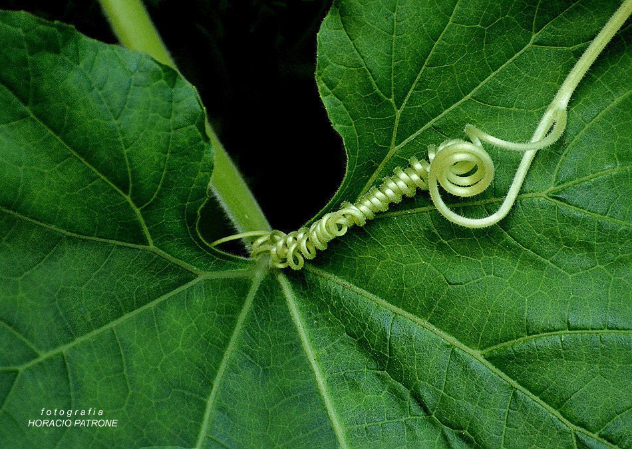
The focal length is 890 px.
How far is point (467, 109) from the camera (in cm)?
21.2
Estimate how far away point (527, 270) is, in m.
0.213
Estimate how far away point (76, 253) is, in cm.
20.9
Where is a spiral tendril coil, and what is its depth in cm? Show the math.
Pixel: (401, 183)
Opposite edges: (255, 257), (485, 151)
Size in pixels = √((485 − 255)² + (257 − 151)²) = 253 px
Real size ≈ 6.0 cm
Depth = focal length × real size / size in pixels = 890 × 6.0 / 253 = 21.1 cm
